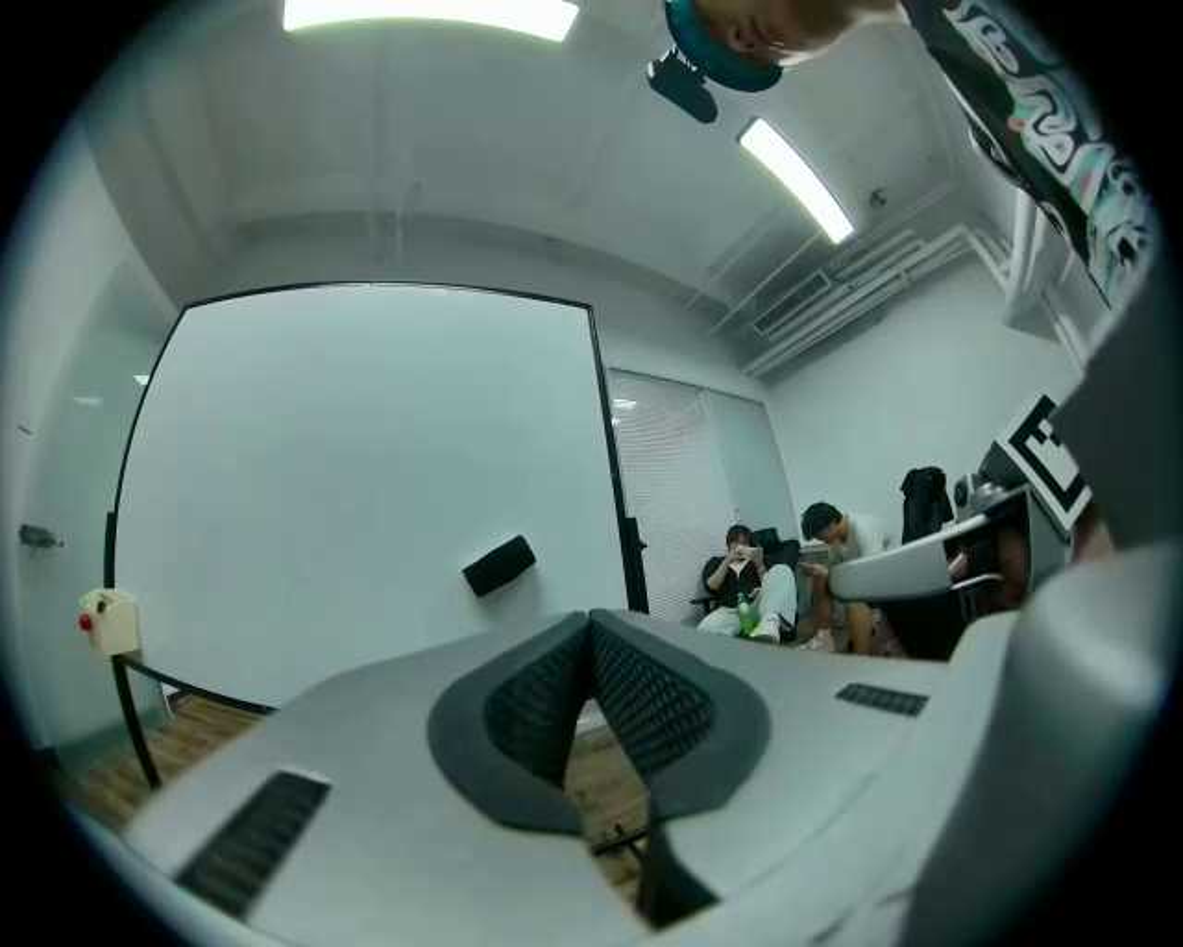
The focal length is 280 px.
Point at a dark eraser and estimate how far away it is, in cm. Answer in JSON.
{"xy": [498, 565], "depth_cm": 40.6}
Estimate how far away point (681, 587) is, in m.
1.908
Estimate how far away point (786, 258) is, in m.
2.132
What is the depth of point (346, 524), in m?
0.357
